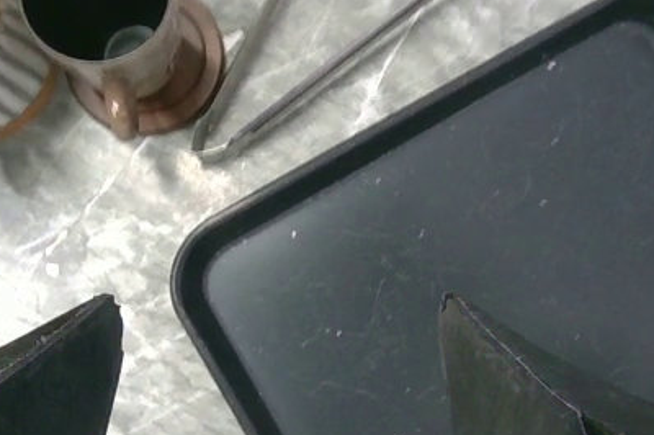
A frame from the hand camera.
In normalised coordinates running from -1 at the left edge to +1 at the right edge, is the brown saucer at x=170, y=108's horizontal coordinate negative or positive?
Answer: Negative
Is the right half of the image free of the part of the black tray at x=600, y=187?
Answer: No
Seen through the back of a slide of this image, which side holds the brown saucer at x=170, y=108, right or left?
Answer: Right
